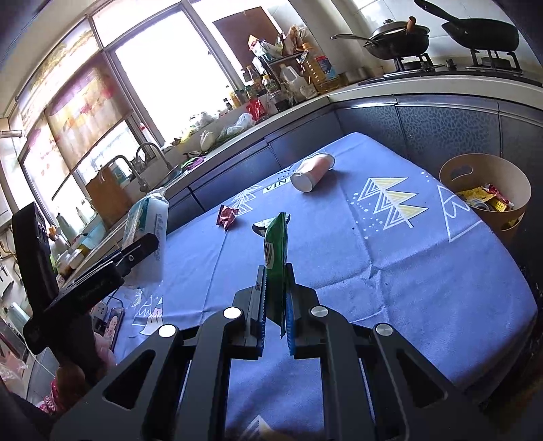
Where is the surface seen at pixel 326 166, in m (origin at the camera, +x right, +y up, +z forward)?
(0.110, 0.115, 0.414)

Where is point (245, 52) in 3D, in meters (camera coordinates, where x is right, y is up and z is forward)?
(-0.206, 1.230, 1.141)

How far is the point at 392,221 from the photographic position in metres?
0.25

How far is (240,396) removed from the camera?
0.555 ft

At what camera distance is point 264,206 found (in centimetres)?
48.2

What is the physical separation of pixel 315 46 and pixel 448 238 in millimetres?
1267

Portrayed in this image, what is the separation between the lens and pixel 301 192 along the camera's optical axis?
0.44 meters

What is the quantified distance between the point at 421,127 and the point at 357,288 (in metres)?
0.60

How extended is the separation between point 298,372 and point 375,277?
0.13 meters

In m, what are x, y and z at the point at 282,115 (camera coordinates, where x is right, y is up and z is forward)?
(0.040, 0.485, 0.865)

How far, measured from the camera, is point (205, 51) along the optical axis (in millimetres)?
1087

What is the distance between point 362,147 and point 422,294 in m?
0.40

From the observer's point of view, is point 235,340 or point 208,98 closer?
point 235,340

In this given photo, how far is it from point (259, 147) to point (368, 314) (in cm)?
80.4

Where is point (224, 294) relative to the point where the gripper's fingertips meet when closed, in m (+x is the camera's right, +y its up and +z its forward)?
(-0.080, -0.081, 0.186)

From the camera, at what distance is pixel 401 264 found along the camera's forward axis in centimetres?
20.1

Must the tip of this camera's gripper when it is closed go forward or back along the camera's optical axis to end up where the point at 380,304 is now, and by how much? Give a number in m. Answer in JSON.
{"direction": "forward", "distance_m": 0.054}

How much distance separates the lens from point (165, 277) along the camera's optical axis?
46.3 centimetres

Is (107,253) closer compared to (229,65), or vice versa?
(107,253)

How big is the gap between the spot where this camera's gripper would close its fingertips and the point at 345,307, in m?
0.12

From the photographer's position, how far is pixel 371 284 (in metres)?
0.21

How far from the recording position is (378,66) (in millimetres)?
883

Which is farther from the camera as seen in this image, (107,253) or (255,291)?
(107,253)

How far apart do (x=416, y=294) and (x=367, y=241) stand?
10.2cm

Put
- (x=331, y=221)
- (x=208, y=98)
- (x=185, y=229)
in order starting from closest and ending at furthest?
(x=331, y=221), (x=185, y=229), (x=208, y=98)

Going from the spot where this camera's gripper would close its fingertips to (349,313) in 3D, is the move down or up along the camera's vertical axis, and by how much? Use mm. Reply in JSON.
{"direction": "down", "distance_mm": 61}

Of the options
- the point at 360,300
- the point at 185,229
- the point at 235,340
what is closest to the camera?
the point at 235,340
